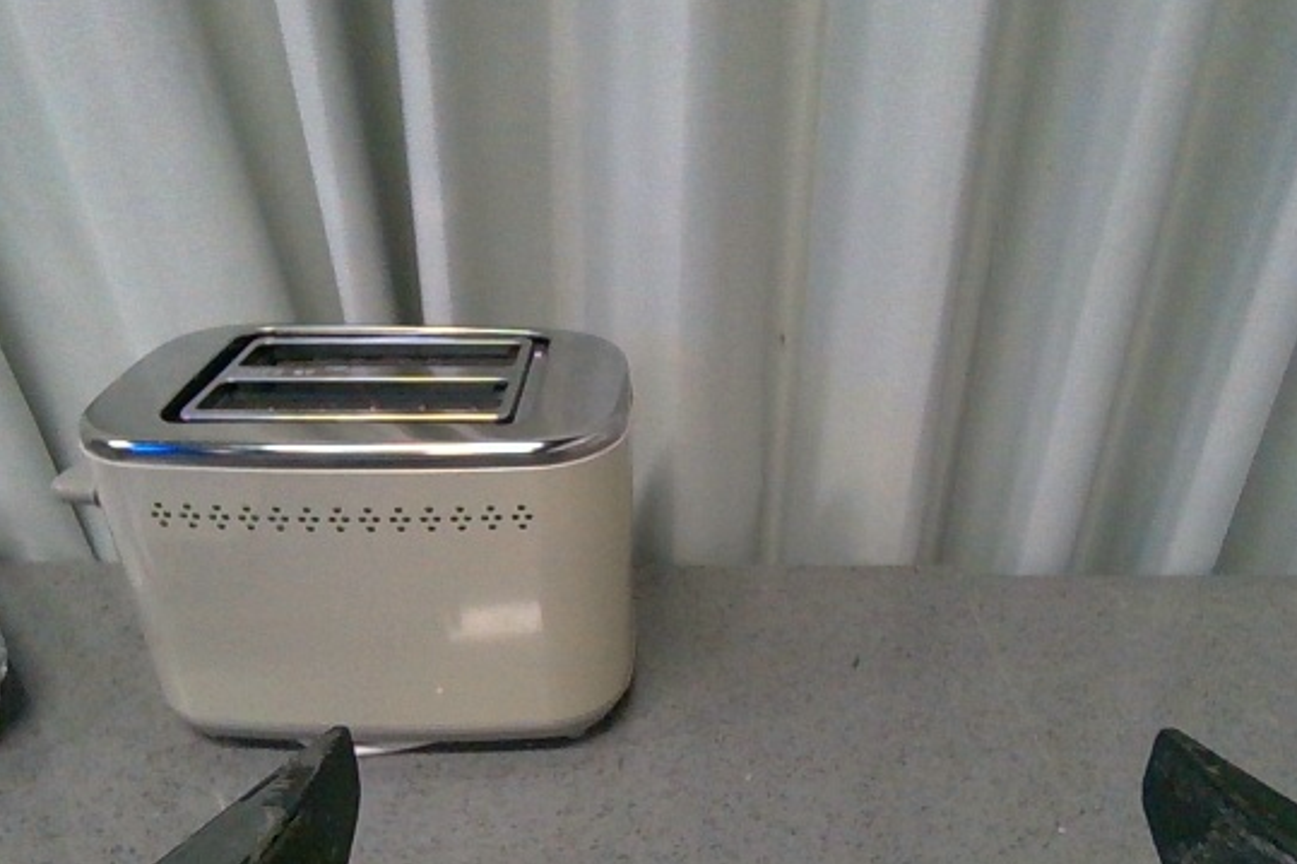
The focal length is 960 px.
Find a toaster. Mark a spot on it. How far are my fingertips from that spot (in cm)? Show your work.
Where the fingertips would meet: pixel (728, 754), depth ≈ 10.0 cm
Toaster: pixel (371, 521), depth ≈ 41.9 cm
Forward = object depth - fingertip depth = 41.9 - 10.0 = 31.9 cm
Right of the fingertips ≈ -13.1 cm
Down from the fingertips ≈ -3.0 cm
Distance = sqrt(forward^2 + right^2 + down^2) = sqrt(31.9^2 + (-13.1)^2 + (-3.0)^2) = 34.6 cm
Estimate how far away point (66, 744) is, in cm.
50.7
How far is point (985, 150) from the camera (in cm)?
55.2
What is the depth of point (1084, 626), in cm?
61.1
